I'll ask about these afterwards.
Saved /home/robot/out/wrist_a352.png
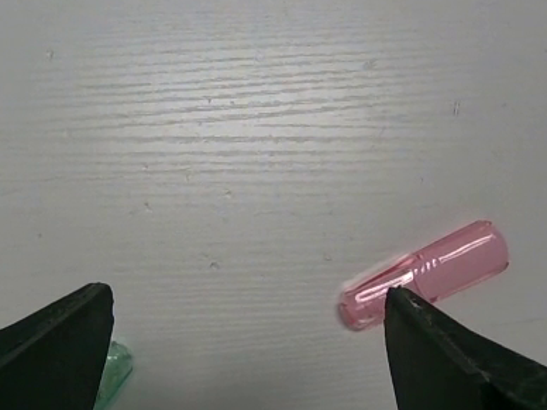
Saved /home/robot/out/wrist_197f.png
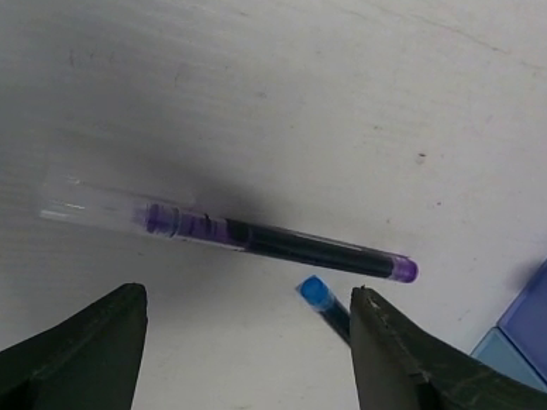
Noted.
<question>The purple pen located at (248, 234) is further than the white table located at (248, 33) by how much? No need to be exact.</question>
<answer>0.03 meters</answer>
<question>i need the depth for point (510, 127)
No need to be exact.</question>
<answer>0.20 meters</answer>
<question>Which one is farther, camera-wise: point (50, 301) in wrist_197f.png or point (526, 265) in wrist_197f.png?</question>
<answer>point (526, 265) in wrist_197f.png</answer>
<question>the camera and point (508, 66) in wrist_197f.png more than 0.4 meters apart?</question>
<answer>no</answer>
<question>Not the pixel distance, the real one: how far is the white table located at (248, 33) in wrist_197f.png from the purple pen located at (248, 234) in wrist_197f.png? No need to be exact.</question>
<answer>0.06 meters</answer>
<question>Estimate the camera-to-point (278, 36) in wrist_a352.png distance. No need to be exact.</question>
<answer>0.27 meters</answer>
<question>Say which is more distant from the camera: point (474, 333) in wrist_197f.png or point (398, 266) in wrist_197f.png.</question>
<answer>point (474, 333) in wrist_197f.png</answer>
